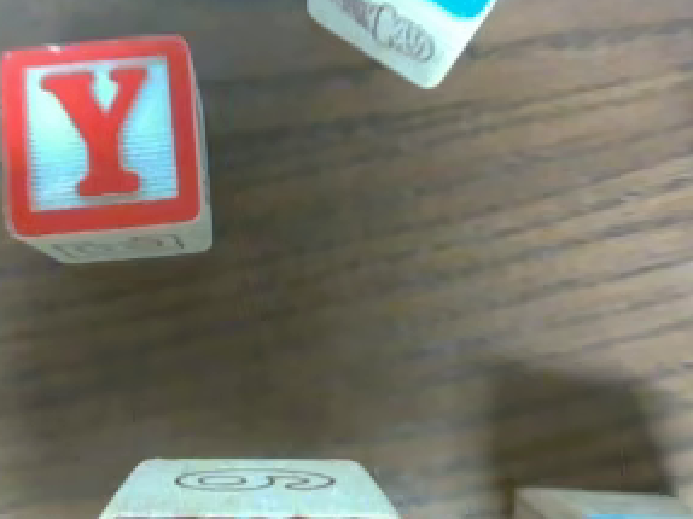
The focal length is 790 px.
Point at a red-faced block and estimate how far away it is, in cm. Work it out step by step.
Pixel: (97, 97)
Edge pixels: (4, 159), (204, 142)
Size in pixels = √((204 - 4)² + (159 - 142)²) = 201 px
Actual size ≈ 3.1 cm
Distance = focal length × actual size / size in pixels = 790 × 3.1 / 201 = 12.2 cm
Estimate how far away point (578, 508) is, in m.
0.123
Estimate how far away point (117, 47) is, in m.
0.122
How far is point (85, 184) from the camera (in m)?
0.120
